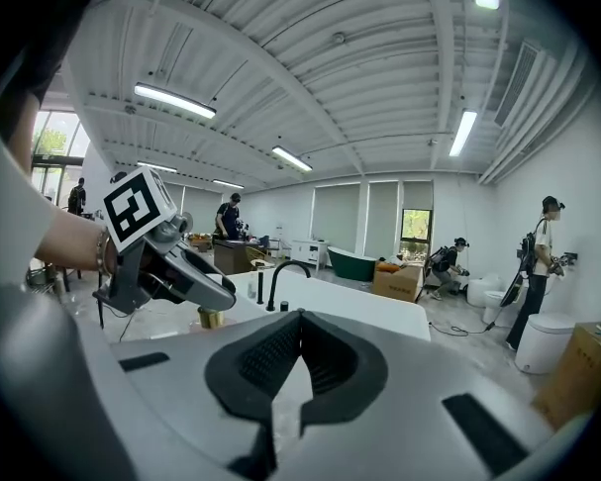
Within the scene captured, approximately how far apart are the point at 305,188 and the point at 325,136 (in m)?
2.31

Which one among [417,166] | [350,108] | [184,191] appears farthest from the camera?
[184,191]

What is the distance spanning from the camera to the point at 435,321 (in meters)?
1.45

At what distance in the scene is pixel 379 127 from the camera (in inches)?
76.01

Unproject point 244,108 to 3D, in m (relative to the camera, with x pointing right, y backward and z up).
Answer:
(-0.892, -1.791, 2.054)

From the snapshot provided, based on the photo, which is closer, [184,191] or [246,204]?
[184,191]

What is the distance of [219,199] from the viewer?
5603 mm

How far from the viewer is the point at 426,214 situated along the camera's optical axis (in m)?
2.96

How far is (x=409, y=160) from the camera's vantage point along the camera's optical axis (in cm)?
268.9

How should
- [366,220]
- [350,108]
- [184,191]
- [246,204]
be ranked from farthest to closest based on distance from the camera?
[246,204]
[184,191]
[366,220]
[350,108]

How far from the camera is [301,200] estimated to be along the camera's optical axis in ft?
15.88

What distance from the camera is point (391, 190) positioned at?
11.114 ft

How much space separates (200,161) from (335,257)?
473.0cm

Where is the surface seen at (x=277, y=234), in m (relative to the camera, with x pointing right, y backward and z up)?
(-0.842, -5.469, 0.239)

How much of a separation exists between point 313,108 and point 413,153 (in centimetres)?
231.7

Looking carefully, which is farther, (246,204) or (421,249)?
(246,204)

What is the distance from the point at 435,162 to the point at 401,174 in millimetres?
1001

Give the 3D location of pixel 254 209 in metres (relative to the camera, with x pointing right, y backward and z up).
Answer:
(-1.899, -6.016, 1.298)

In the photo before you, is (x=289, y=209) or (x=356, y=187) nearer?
(x=356, y=187)

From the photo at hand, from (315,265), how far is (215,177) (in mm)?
4619

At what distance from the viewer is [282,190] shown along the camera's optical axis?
525.8cm

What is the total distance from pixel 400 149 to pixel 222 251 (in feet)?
12.93

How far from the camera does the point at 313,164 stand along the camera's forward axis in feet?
12.46
